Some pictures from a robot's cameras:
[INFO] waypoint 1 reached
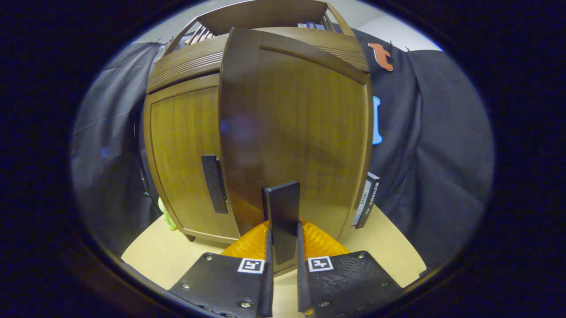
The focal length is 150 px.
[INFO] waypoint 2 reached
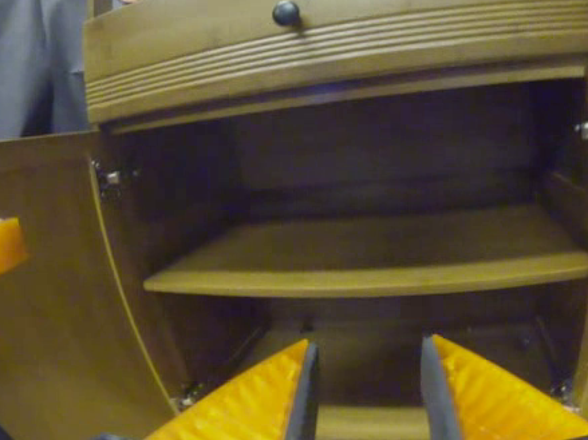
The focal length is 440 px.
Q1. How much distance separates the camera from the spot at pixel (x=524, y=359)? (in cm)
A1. Estimated at 55.7 cm.

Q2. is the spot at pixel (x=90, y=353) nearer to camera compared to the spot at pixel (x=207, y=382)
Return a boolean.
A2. True

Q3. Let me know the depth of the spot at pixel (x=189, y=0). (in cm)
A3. The camera is 35.2 cm from the spot at pixel (x=189, y=0).

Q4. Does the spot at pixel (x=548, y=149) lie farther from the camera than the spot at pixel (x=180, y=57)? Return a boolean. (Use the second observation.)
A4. True

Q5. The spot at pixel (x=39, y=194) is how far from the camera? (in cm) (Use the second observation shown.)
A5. I'd estimate 37.5 cm.

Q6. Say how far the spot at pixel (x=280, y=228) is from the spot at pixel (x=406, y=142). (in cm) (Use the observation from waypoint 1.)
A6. Around 79.2 cm, point to point.

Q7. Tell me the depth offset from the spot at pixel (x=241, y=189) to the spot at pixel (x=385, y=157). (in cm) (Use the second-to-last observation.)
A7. 49.1 cm farther.

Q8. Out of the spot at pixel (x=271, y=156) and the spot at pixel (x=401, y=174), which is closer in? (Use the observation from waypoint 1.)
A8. Should be the spot at pixel (x=271, y=156).

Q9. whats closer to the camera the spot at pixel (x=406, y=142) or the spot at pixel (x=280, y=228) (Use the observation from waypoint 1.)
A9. The spot at pixel (x=280, y=228), I think.

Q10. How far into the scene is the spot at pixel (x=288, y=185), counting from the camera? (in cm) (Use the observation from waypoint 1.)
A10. The camera is 11.9 cm from the spot at pixel (x=288, y=185).

